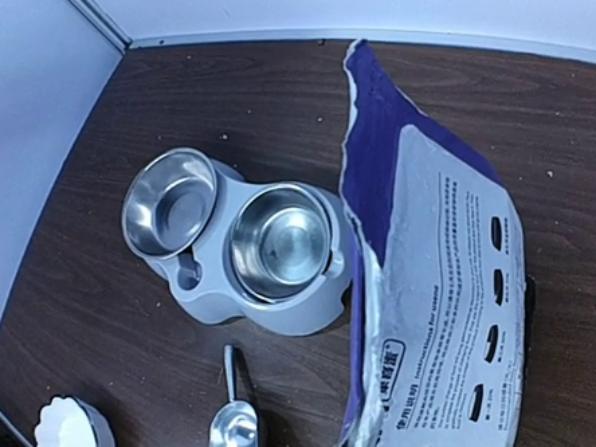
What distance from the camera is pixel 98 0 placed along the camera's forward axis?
753mm

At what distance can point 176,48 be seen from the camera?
0.753 m

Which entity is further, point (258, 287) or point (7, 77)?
point (7, 77)

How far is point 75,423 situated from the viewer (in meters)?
0.517

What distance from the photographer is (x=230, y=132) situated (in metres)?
0.608

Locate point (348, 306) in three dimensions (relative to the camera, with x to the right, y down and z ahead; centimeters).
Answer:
(5.0, 8.3, 45.0)

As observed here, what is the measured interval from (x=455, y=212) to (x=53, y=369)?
2.060ft

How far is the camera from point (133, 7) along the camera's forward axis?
0.742 meters

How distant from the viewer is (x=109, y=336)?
22.22 inches

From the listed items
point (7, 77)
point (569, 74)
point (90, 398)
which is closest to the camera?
point (569, 74)

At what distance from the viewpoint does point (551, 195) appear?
0.404 meters

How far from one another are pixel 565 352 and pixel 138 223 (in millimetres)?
490

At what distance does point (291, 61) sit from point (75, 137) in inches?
19.43

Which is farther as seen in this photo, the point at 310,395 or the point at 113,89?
the point at 113,89

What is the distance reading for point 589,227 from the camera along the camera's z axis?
37.5 centimetres

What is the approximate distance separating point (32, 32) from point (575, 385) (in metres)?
0.964

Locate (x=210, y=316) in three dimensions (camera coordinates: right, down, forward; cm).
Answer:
(-9.8, 10.2, 49.3)

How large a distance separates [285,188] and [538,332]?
0.285 metres

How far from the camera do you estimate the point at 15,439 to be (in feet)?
1.881

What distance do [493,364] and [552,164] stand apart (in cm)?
30.7

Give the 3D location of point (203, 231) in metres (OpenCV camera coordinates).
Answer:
(-0.103, 0.009, 0.490)

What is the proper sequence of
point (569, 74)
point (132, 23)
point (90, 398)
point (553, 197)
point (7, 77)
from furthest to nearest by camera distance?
1. point (132, 23)
2. point (7, 77)
3. point (90, 398)
4. point (569, 74)
5. point (553, 197)
